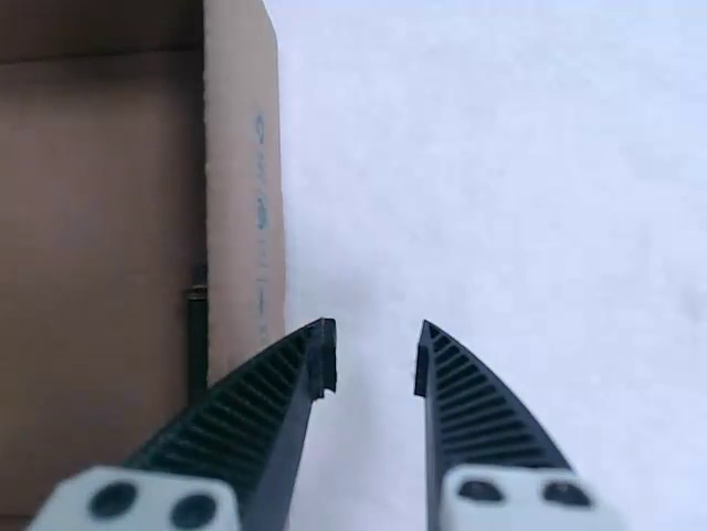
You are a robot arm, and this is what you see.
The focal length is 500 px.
From the lens, the point at (x=417, y=114) is about 0.148 metres away.
From the lens, the point at (x=372, y=391) is about 0.148 metres away.
From the lens, the point at (x=611, y=214) is about 0.143 metres away.
